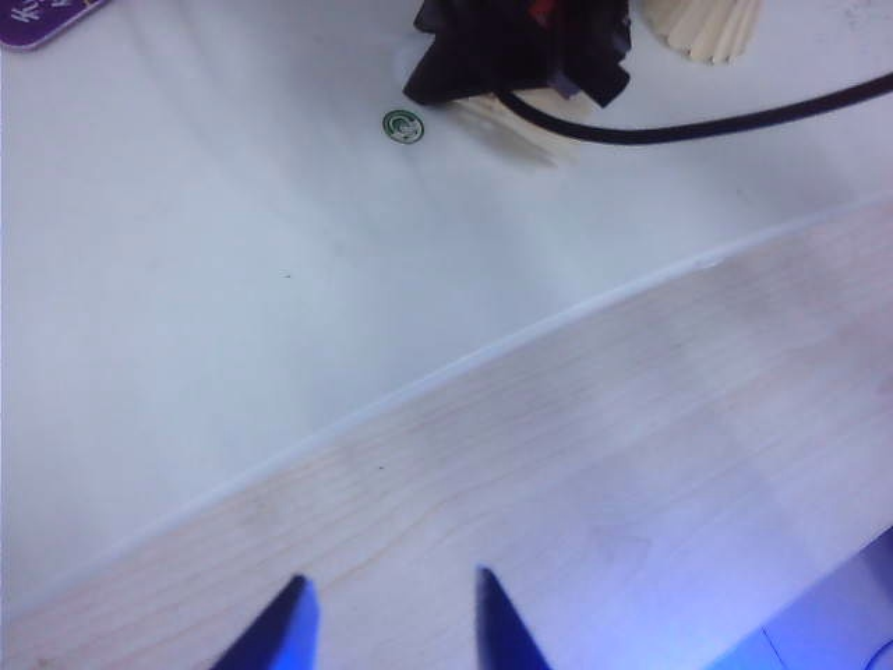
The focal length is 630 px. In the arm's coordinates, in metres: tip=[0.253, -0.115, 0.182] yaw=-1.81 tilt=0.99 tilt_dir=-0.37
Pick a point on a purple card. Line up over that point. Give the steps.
Purple card: at (23, 31)
Spot straight below the gripper: (339, 629)
Gap right in the image ~ -0.145 m
Gap up in the image ~ 0.199 m
Image right, in the arm's axes = (cos(yaw), sin(yaw)) = (cos(-1.81), sin(-1.81)) = (-0.237, -0.972)
Image up, in the arm's axes = (-sin(yaw), cos(yaw)) = (0.972, -0.237)
Move = gap right * image right + gap up * image up = -0.145 * (-0.237, -0.972) + 0.199 * (0.972, -0.237) = (0.228, 0.094) m
New position = tip + move = (0.253, -0.115) + (0.228, 0.094) = (0.481, -0.021) m
Length of the move = sqrt(0.228**2 + 0.094**2) = 0.247 m
Already lined up (within 0.02 m)? 0.247 >= 0.02, so no
